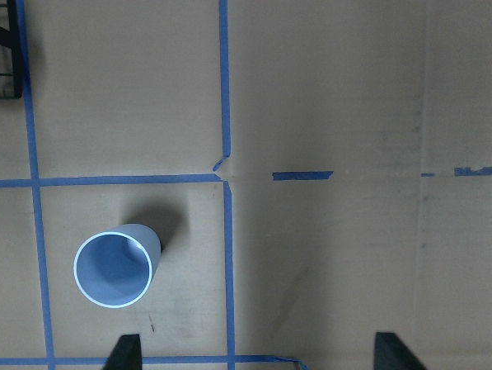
Prompt: Along the approach direction, how far is the cup past the fingertips, in m? Reply in plain English.
Response: Around 0.306 metres to go.

Prompt: With respect to the gripper, is the cup located on the left or on the right? Reply in plain English.
Response: That's left.

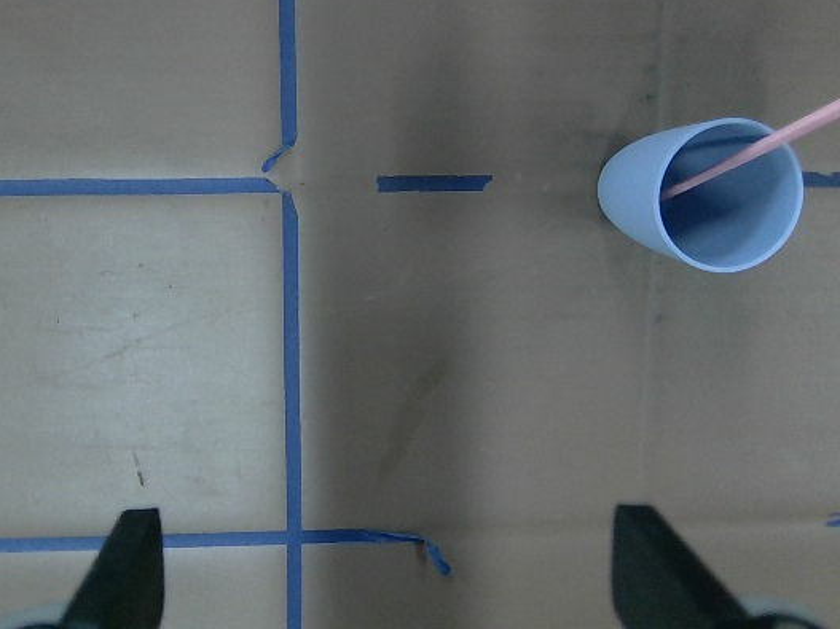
Prompt: Along the approach direction, how far is the cup at x=724, y=226 past the fingertips, in m? Reply in plain English.
Response: Around 0.274 metres to go.

Prompt: With respect to the gripper, is the cup at x=724, y=226 located on the left or on the right? Reply in plain English.
Response: That's right.

